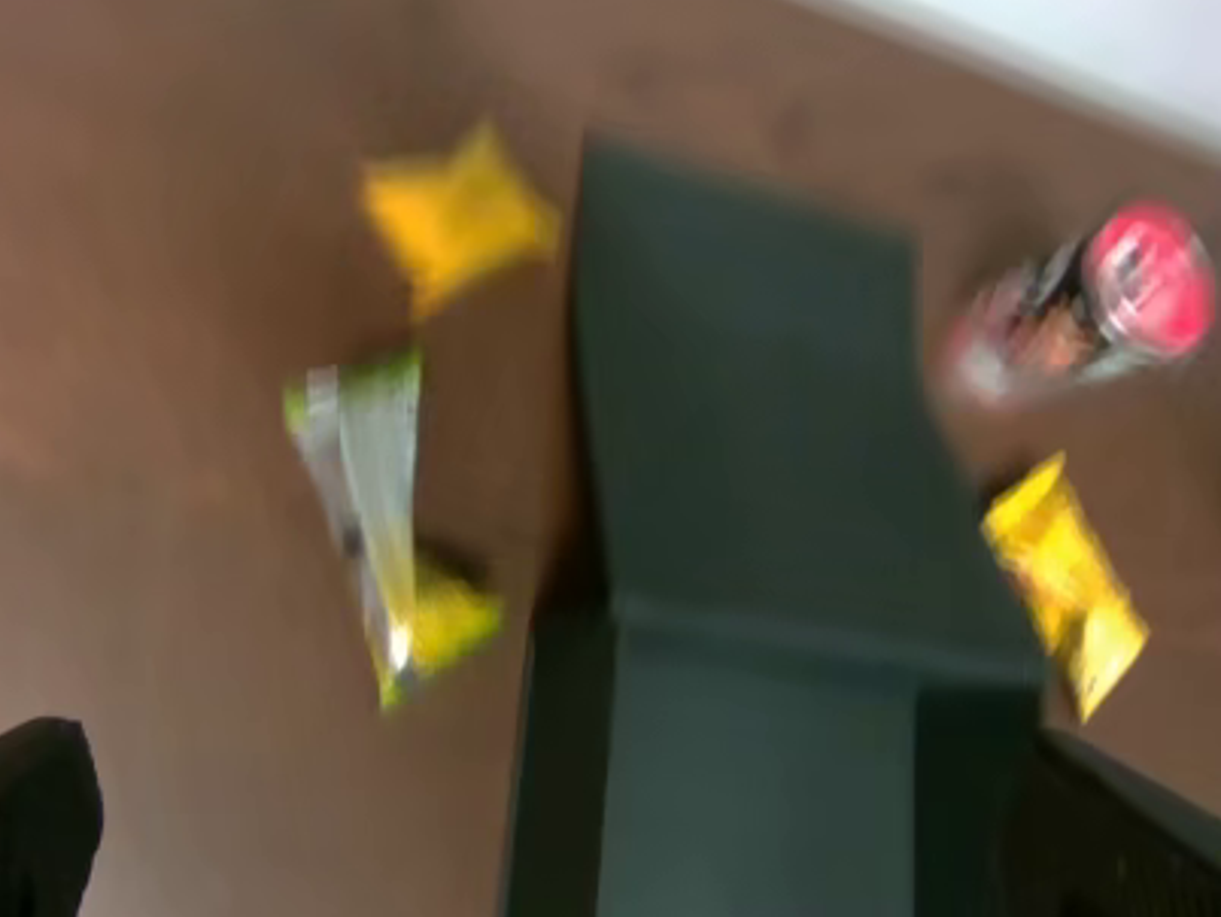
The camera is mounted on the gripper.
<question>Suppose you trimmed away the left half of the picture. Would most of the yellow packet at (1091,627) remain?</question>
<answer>yes</answer>
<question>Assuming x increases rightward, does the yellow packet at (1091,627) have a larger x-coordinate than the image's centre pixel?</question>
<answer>yes</answer>
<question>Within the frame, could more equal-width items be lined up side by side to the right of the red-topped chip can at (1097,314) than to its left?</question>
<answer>no</answer>
